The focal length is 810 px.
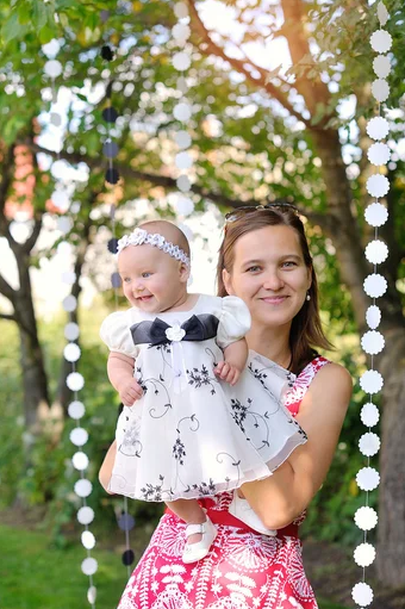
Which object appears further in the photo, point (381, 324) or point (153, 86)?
point (153, 86)

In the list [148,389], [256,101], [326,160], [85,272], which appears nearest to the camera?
[148,389]

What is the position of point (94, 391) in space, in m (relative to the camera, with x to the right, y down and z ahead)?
(-0.98, 0.79, 7.42)

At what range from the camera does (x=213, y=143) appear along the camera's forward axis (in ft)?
18.7

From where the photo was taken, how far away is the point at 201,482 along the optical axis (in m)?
1.47

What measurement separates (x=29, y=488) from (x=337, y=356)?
8.95 ft

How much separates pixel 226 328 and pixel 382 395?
2.82 meters

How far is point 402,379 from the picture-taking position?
159 inches

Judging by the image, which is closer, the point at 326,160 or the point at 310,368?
the point at 310,368

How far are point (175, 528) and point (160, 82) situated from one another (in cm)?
443

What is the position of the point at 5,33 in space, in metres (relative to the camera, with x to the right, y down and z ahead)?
(-0.56, -0.77, 2.30)

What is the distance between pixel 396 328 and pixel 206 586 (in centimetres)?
276

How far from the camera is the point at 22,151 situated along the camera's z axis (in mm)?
6320

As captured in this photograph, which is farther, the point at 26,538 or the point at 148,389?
the point at 26,538

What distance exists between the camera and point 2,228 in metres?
6.72

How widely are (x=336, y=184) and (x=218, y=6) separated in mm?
1213

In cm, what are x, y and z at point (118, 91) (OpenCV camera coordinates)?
(-57, -145, 551)

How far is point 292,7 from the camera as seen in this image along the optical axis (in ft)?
12.6

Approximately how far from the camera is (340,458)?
5.40 metres

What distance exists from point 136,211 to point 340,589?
3.38m

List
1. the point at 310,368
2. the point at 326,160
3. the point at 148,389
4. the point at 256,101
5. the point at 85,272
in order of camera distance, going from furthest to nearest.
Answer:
1. the point at 85,272
2. the point at 256,101
3. the point at 326,160
4. the point at 310,368
5. the point at 148,389

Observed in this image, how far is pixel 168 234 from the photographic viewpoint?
1.61 metres

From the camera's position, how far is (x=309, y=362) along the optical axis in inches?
72.5
